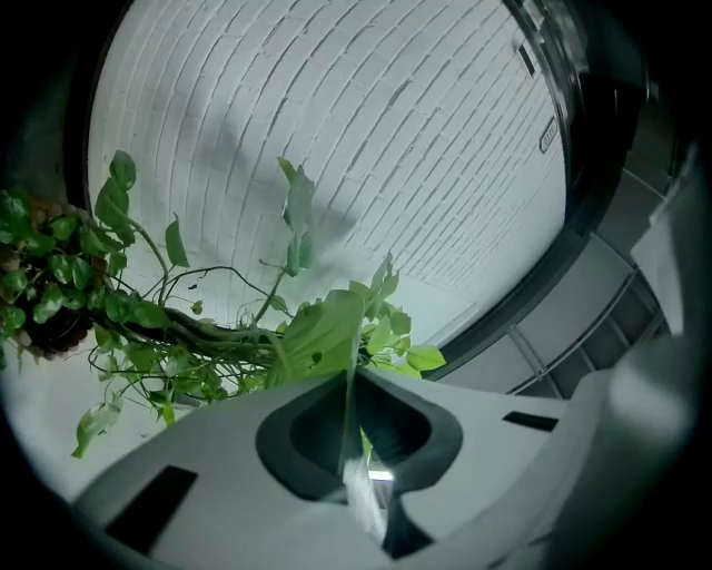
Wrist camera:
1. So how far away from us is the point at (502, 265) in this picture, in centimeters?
115.6 cm
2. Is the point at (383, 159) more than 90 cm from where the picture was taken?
No
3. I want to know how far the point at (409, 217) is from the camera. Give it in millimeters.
663 mm
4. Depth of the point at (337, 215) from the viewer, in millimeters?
584 mm
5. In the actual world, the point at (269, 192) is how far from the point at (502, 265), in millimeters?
1691 mm
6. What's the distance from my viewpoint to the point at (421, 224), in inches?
27.5 in
